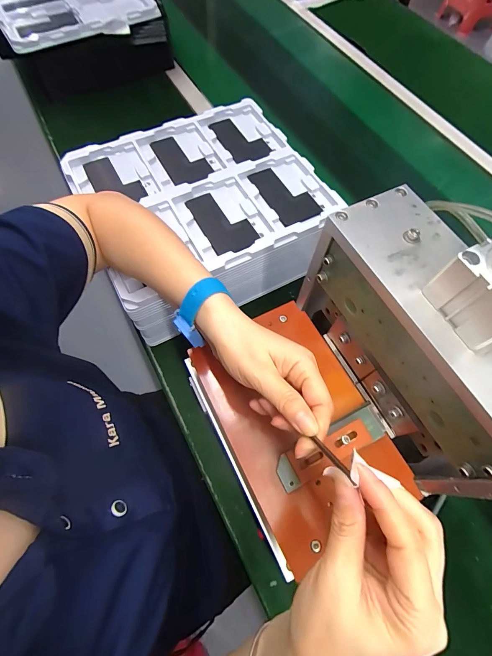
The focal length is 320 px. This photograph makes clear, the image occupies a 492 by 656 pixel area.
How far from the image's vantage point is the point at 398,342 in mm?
246

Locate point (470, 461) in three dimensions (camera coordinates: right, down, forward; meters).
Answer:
(0.162, 0.096, 0.229)

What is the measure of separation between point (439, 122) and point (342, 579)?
0.930 m

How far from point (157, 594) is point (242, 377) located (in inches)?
6.70

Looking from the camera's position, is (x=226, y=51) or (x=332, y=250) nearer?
(x=332, y=250)

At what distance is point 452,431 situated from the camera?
230mm

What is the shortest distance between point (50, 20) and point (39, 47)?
0.175ft

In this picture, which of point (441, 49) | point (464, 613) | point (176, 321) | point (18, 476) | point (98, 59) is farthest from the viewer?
point (441, 49)

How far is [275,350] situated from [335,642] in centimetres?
16.5

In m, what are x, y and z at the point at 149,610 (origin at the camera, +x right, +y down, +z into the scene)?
(-0.068, 0.200, 0.224)

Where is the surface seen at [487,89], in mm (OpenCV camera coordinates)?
(565, -558, 742)

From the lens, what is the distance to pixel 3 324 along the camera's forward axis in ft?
0.772

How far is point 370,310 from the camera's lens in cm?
25.8

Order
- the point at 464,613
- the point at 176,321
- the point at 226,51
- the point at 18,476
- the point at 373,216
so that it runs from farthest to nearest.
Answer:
the point at 226,51, the point at 464,613, the point at 176,321, the point at 373,216, the point at 18,476

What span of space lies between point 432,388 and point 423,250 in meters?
0.103

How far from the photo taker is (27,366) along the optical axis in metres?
0.241

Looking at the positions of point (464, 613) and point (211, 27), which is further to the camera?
point (211, 27)

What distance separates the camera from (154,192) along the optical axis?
431 millimetres

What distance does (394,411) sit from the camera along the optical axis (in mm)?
285

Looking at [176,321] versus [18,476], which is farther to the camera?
[176,321]

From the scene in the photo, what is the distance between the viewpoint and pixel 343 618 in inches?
6.47

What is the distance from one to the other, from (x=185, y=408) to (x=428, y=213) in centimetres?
34.6

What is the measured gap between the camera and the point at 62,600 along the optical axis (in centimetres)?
16.8
